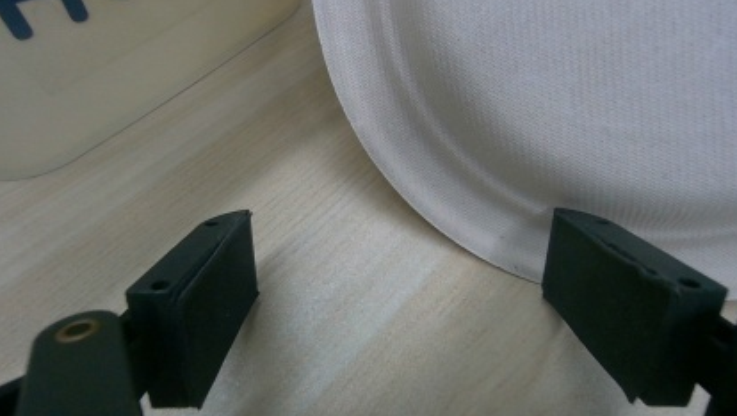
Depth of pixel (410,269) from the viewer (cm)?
10.9
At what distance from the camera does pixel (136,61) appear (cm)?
11.7
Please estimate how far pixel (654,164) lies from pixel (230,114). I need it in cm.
13.0
